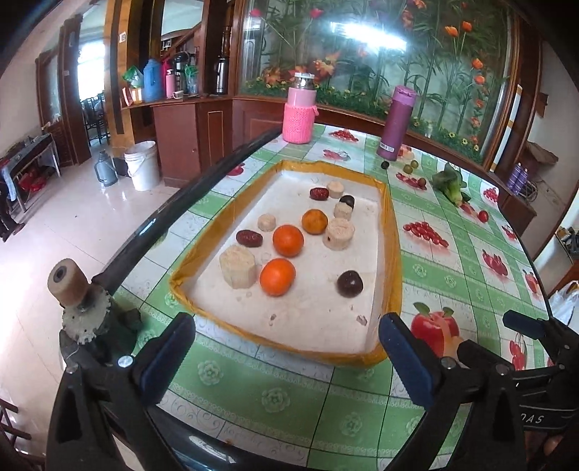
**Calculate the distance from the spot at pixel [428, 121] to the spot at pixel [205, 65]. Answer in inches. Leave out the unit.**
59.2

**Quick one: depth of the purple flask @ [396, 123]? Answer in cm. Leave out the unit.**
46.4

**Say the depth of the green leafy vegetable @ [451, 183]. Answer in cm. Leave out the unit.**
42.5

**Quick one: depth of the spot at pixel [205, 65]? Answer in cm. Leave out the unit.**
104.0

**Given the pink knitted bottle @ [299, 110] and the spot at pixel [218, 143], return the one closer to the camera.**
pink knitted bottle @ [299, 110]

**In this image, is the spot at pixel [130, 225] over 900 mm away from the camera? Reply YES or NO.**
YES

